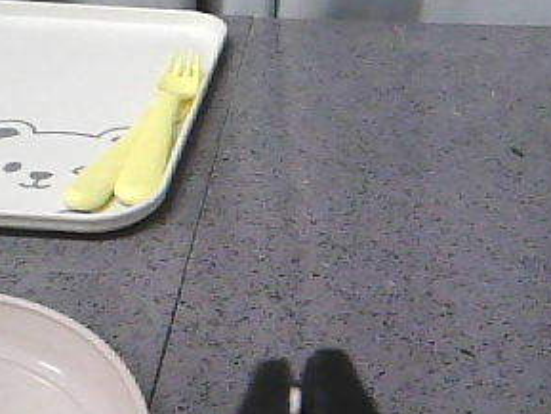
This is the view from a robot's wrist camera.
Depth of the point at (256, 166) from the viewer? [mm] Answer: 511
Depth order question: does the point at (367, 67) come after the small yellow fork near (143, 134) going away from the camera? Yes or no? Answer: Yes
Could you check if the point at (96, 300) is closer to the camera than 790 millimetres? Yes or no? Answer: Yes
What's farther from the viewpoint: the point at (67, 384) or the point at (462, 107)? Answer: point at (462, 107)
